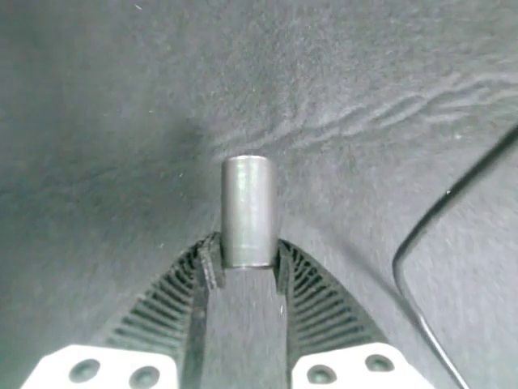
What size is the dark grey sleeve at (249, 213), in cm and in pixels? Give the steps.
Actual span ≈ 3.9 cm
Opposite edges: (249, 155), (249, 267)
Span in pixels = 267 - 155 = 112 px
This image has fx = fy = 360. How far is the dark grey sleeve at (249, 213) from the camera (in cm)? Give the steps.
Depth = focal length × actual span / span in pixels = 360 × 3.9 / 112 = 12.5 cm
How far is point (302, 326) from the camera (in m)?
0.09
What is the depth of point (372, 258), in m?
0.17
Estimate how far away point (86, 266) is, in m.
0.17
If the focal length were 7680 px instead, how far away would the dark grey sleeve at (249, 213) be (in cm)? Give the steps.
Depth = focal length × actual span / span in pixels = 7680 × 3.9 / 112 = 267.4 cm
